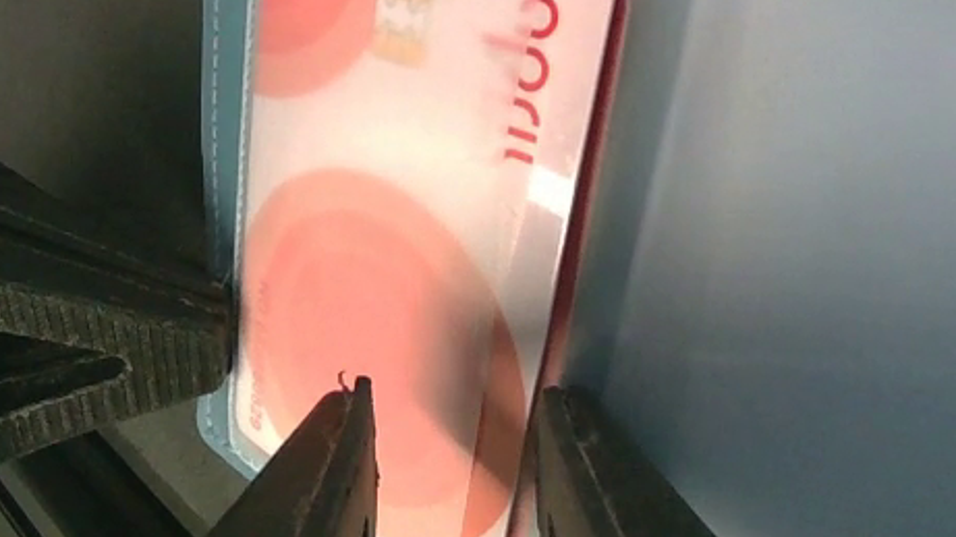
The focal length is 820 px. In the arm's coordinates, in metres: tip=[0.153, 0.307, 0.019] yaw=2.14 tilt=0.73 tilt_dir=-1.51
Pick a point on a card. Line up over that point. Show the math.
Card: at (426, 75)
Where the gripper would land: (485, 415)
Error right in the image ≈ -0.006 m
Error up in the image ≈ 0.042 m
Image right, in the arm's axes = (cos(yaw), sin(yaw)) = (cos(2.14), sin(2.14)) = (-0.539, 0.842)
Image up, in the arm's axes = (-sin(yaw), cos(yaw)) = (-0.842, -0.539)
Move = error right · image right + error up · image up = -0.006 · (-0.539, 0.842) + 0.042 · (-0.842, -0.539) = (-0.032, -0.028) m
New position = tip + move = (0.153, 0.307) + (-0.032, -0.028) = (0.121, 0.279) m
Distance to move = √((-0.032)² + (-0.028)²) = 0.043 m
Lined up before moving (within 0.02 m)? 0.043 ≥ 0.02, so no
